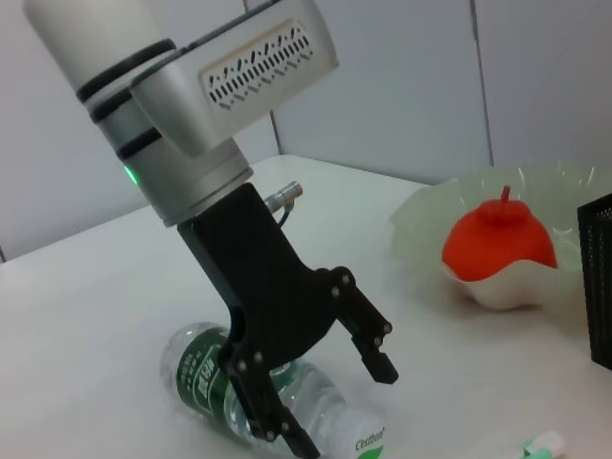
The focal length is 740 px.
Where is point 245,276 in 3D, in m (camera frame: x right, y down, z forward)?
(-0.031, 0.024, 0.385)

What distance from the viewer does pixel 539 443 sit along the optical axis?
41.7 centimetres

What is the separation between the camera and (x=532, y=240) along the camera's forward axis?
557 mm

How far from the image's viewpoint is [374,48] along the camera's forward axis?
2.757 ft

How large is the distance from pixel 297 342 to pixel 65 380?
30.3cm

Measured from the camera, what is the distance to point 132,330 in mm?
679

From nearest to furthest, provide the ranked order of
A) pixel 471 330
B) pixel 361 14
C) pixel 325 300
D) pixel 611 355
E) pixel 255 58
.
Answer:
pixel 255 58 → pixel 325 300 → pixel 611 355 → pixel 471 330 → pixel 361 14

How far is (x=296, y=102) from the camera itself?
3.357ft

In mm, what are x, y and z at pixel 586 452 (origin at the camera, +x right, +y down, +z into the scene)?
(156, 123, 417)

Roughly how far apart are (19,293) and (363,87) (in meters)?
0.453

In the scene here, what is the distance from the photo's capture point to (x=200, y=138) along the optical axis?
1.113ft

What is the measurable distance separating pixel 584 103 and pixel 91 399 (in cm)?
47.6

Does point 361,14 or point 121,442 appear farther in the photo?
point 361,14

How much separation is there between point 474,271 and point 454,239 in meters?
0.036

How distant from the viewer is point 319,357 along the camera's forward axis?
56.8 cm

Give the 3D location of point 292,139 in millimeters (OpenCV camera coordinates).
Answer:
(-20, -130, 1069)

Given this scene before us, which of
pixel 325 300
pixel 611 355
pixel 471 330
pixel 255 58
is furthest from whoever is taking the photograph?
pixel 471 330

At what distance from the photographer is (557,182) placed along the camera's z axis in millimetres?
668

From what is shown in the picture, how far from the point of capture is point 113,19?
37.2 cm

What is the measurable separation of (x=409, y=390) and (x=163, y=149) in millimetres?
242

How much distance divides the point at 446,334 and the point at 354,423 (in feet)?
0.539

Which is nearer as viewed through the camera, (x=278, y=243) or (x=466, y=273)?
(x=278, y=243)

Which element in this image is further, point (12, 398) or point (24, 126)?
point (24, 126)
